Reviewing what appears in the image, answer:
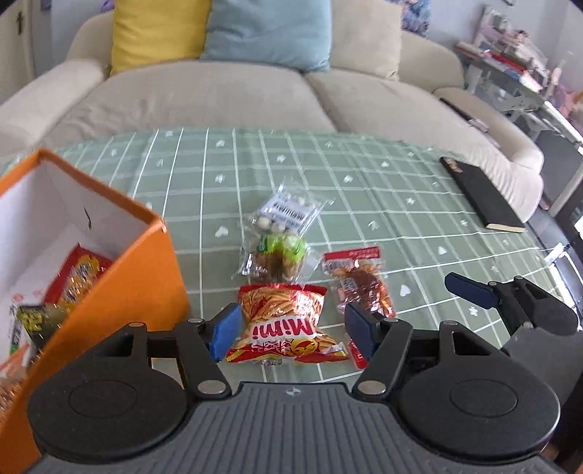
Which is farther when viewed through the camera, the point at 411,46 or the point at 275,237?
the point at 411,46

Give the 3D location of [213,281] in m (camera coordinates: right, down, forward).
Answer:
(-0.077, 0.036, 0.253)

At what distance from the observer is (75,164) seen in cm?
33.5

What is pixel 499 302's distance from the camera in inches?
6.19

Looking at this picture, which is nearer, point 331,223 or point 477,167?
point 331,223

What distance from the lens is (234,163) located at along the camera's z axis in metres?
0.380

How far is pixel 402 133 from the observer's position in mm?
578

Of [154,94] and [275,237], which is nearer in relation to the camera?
[275,237]

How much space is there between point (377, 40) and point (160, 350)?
1.182 metres

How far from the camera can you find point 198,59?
0.733 metres

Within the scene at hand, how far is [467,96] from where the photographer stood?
0.983m

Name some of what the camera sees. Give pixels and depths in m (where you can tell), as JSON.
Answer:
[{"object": "chip bag", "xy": [284, 328], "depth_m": 0.181}, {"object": "dark green-yellow packet", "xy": [31, 321]}, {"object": "black notebook", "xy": [481, 199], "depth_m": 0.431}, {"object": "beige sofa", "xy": [219, 91], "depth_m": 0.546}, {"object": "orange box", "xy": [120, 292], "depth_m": 0.125}, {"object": "green checked tablecloth", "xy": [401, 204], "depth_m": 0.383}]

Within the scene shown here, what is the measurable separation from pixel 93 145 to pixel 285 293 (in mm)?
452

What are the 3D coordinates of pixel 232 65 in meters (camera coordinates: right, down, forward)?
(-0.187, -0.547, 0.690)

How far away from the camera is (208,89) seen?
0.548 m

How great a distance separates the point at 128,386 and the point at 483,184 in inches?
25.23

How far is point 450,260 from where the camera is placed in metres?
0.326

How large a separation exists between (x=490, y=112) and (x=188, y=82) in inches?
48.05
